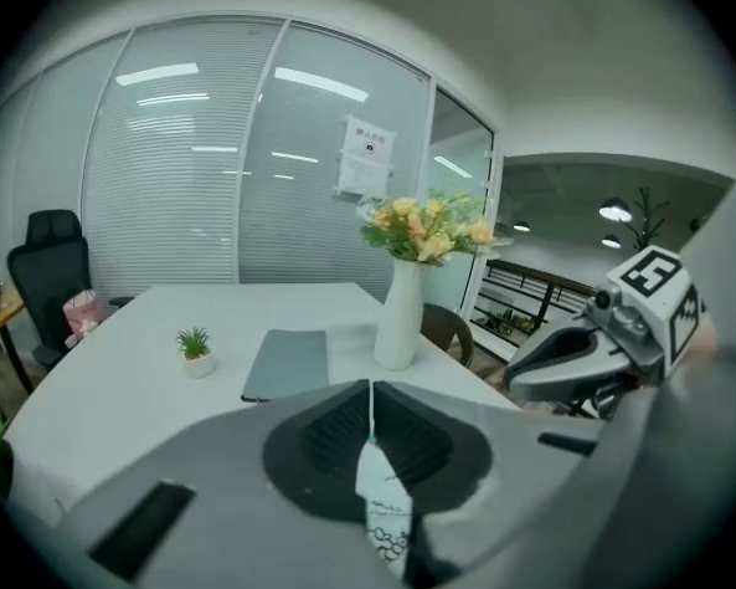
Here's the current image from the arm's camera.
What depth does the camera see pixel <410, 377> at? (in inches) 14.6 inches
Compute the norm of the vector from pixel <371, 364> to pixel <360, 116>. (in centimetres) 131.6 centimetres
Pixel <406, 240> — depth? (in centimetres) 29.8 centimetres
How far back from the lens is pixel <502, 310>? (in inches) 106.0 inches
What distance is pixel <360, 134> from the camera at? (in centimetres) 90.7 centimetres
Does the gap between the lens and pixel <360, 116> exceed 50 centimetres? Yes
